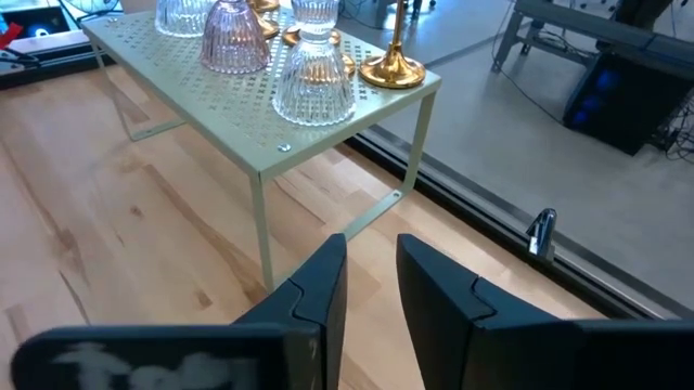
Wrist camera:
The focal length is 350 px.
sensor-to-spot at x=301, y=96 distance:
26.9 cm
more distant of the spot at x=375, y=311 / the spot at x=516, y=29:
the spot at x=516, y=29
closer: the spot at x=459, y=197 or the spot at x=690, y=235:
the spot at x=459, y=197
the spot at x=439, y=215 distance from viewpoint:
43.1 cm
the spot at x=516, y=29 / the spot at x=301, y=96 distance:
289.9 cm
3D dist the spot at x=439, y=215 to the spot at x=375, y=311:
15.7 cm
